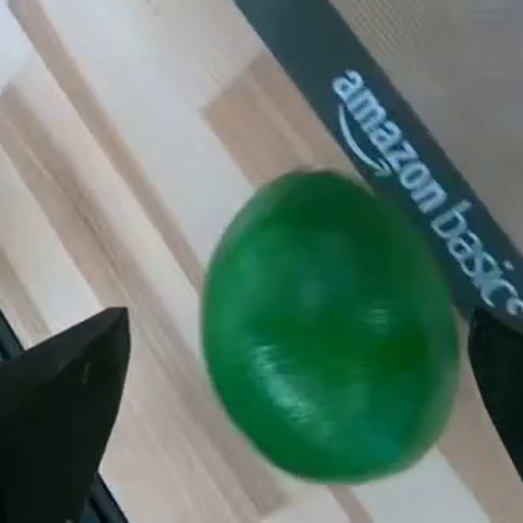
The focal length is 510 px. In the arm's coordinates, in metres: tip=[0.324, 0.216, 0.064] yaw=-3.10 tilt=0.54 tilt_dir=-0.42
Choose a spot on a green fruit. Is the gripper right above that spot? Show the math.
Green fruit: pixel (330, 326)
Spot straight below the gripper: (323, 316)
Gap right in the picture ~ 0.002 m
Gap up in the picture ~ -0.002 m
Picture right, in the arm's axes = (cos(yaw), sin(yaw)) = (cos(-3.10), sin(-3.10)) = (-0.999, -0.042)
Picture up, in the arm's axes = (-sin(yaw), cos(yaw)) = (0.042, -0.999)
Move = gap right * picture right + gap up * picture up = 0.002 * (-0.999, -0.042) + (-0.002) * (0.042, -0.999) = (-0.002, 0.002) m
Target = tip + move = (0.324, 0.216) + (-0.002, 0.002) = (0.322, 0.218) m
Distance to move = sqrt((-0.002)**2 + 0.002**2) = 0.003 m
Lined up (within 0.02 m)? 0.003 < 0.02, so yes
